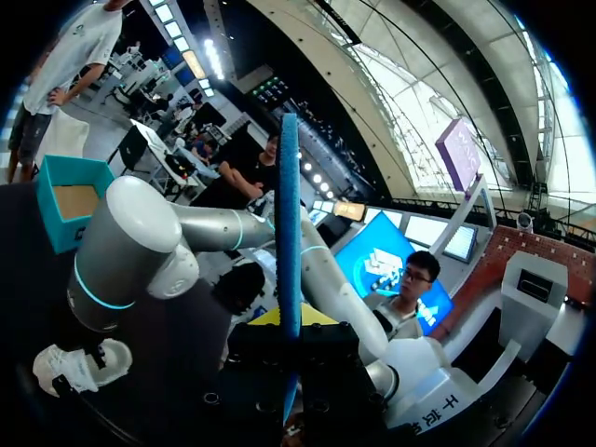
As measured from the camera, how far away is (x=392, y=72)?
338.1 cm

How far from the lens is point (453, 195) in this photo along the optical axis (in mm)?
3548

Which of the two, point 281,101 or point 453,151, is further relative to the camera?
point 281,101

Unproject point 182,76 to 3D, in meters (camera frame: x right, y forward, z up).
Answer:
(-3.568, 3.990, 4.716)

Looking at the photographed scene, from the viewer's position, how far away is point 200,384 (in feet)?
1.386

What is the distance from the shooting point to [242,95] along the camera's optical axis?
5.297 metres

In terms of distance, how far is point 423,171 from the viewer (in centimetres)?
448.3

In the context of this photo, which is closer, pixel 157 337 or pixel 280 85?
pixel 157 337

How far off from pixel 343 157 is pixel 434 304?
5.629 m

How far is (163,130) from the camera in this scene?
4067 mm

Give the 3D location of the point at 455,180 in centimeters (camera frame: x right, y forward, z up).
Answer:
(161.3, 147.0, 48.3)

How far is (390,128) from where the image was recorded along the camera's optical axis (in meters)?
4.776

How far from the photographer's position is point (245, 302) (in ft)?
4.523

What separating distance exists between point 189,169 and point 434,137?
5163 millimetres

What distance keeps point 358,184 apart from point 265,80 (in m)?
4.693

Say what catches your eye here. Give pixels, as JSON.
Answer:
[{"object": "insole", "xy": [291, 214]}]

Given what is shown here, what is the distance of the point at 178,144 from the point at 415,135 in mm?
5445
